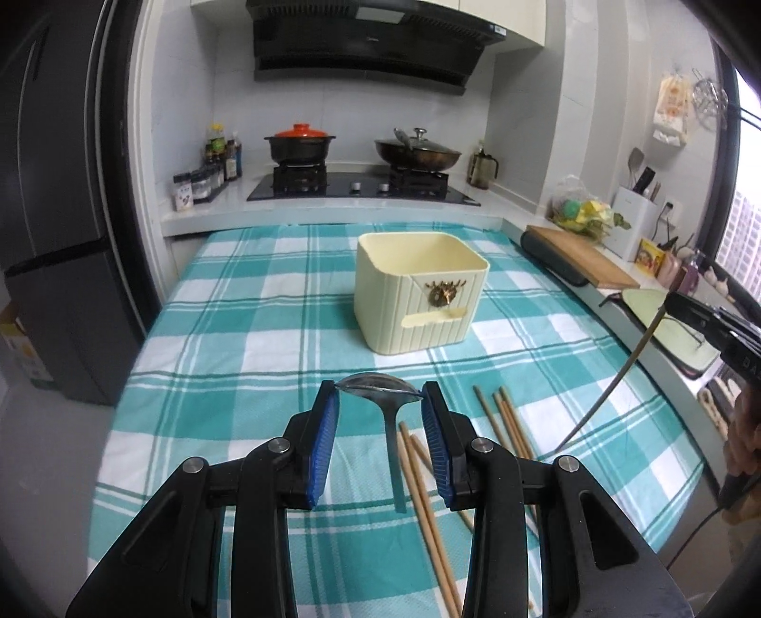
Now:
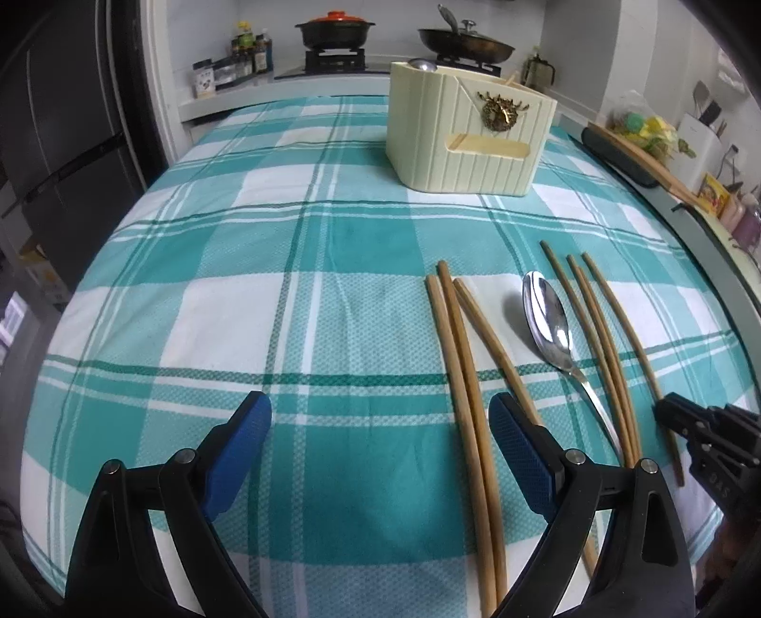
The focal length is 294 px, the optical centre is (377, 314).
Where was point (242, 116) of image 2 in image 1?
[221, 244]
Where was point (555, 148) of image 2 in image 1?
[495, 265]
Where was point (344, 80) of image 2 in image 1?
[309, 208]
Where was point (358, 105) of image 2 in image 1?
[324, 238]
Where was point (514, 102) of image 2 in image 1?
[454, 283]
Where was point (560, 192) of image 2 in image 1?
[495, 324]
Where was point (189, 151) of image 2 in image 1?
[179, 285]
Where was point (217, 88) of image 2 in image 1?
[194, 203]
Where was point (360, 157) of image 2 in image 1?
[333, 317]
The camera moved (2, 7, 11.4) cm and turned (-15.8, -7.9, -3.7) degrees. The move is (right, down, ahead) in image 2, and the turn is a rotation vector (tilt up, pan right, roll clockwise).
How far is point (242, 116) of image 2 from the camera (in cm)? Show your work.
In image 1: (221, 244)
Lens distortion: too large to triangulate
Estimated depth ≈ 47.6 cm
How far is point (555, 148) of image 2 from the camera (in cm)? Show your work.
In image 1: (495, 265)
Lens distortion: too large to triangulate
Estimated depth ≈ 44.4 cm
